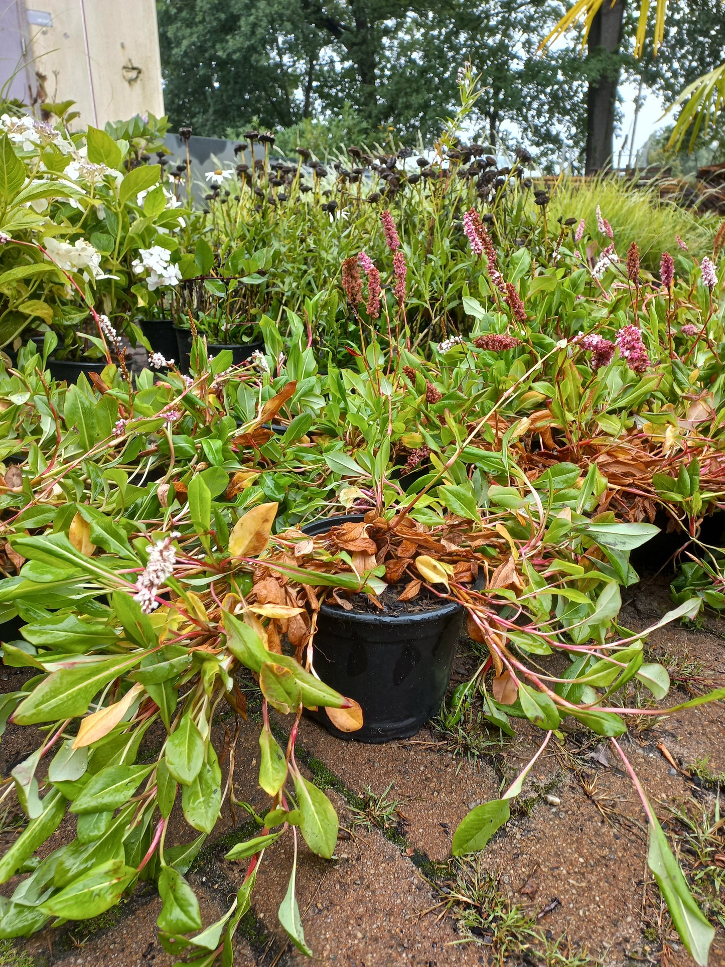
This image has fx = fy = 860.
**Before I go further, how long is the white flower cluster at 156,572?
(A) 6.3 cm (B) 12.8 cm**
(A) 6.3 cm

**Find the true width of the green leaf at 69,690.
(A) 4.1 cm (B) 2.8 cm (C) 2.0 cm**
(A) 4.1 cm

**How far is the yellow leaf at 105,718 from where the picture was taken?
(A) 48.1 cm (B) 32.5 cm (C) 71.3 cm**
(C) 71.3 cm

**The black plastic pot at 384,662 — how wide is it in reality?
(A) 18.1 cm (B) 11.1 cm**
(A) 18.1 cm

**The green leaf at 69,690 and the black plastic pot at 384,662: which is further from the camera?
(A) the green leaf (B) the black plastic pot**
(B) the black plastic pot

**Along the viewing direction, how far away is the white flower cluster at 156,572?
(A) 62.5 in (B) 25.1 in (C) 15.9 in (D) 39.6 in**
(B) 25.1 in

